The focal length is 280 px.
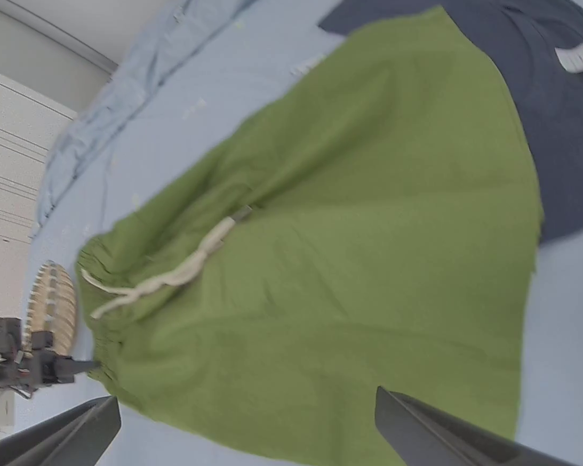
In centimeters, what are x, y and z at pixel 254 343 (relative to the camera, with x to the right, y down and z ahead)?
(-3.2, 9.9, 23.5)

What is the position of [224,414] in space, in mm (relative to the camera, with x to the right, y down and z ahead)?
(-59, 171, 222)

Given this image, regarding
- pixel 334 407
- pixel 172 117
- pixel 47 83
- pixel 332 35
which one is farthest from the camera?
pixel 47 83

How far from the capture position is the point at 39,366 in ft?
0.847

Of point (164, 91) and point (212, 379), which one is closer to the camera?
point (212, 379)

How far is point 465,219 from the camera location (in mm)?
154

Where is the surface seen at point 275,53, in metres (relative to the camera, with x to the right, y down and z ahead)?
(-0.015, -0.277, 0.391)

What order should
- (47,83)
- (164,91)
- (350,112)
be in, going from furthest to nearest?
(47,83), (164,91), (350,112)

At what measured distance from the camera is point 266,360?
225 mm

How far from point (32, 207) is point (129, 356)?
194.5 cm

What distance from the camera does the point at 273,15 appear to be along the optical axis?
1.455 ft

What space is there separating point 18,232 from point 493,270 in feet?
8.714

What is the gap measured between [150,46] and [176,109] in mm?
315

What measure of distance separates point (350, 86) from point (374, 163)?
74mm

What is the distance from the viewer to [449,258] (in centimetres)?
16.4

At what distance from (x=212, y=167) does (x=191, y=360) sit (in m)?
0.210

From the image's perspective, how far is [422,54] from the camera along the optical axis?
0.224m

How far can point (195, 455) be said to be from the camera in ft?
0.750

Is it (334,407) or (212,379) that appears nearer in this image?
(334,407)

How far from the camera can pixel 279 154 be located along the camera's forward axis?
0.888ft

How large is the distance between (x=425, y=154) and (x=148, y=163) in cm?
46.8

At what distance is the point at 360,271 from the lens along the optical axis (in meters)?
0.199

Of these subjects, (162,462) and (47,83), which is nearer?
(162,462)
